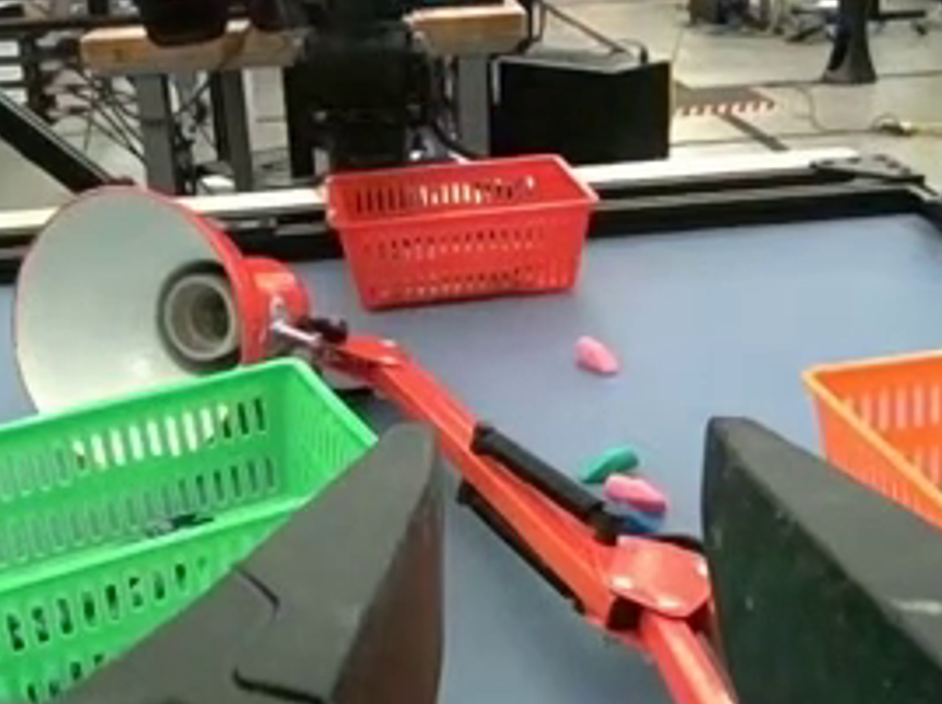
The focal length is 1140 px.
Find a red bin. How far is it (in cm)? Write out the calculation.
Pixel: (460, 229)
Edges: (340, 242), (591, 217)
Apparent span = √((591 − 340)² + (242 − 217)²) = 252 px
Physical span ≈ 14.4 cm
Depth = focal length × physical span / apparent span = 1140 × 14.4 / 252 = 65.1 cm
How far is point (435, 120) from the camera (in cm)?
74.1
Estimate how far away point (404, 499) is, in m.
0.086
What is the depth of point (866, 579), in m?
0.073
